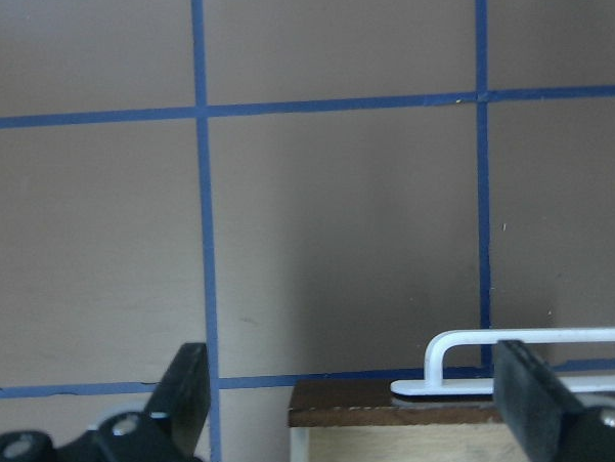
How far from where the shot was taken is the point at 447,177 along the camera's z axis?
0.42 metres

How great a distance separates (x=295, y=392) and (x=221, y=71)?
0.28 m

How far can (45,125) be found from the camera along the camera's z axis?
1.391ft

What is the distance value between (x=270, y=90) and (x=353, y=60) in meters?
0.08

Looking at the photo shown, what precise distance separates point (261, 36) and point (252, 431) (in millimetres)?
349

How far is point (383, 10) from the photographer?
414 mm

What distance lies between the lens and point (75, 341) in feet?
1.41

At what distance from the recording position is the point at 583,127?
1.352 ft

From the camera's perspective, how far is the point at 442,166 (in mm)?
416

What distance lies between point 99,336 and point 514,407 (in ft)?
1.27

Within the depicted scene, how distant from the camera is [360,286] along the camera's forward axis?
16.59 inches

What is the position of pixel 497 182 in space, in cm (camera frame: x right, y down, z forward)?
(16.7, -4.2, 41.5)

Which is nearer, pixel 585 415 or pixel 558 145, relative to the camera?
pixel 585 415

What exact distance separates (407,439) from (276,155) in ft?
0.81

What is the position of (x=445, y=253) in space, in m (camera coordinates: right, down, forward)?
(0.121, 0.020, 0.418)

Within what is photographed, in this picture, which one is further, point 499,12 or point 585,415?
point 499,12

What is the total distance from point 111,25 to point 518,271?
417mm

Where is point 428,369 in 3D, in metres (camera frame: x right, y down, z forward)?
(0.071, 0.081, 0.281)

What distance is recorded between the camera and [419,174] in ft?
1.37

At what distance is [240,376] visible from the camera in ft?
1.40
